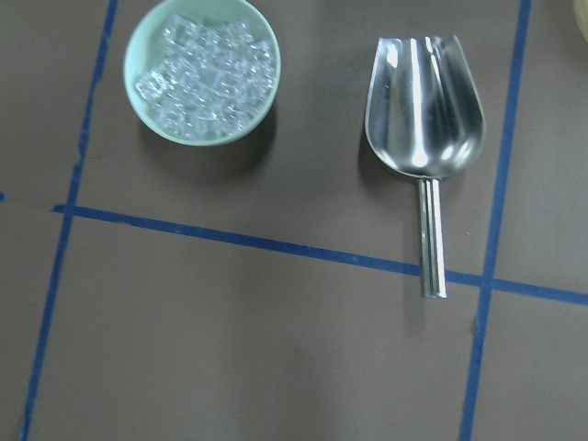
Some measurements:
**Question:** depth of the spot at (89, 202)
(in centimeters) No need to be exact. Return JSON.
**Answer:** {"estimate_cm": 42}

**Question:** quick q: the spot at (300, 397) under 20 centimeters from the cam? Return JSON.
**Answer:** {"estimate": false}

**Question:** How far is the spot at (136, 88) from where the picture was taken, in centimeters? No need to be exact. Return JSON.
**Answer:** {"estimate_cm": 37}

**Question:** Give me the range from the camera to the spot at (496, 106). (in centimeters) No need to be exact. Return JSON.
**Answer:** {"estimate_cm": 39}

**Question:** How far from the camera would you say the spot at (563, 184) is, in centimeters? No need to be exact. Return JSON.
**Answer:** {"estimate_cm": 38}

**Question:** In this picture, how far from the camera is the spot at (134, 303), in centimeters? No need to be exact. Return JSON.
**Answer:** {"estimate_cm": 41}

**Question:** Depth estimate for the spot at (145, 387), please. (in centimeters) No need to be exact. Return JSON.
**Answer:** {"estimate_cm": 40}

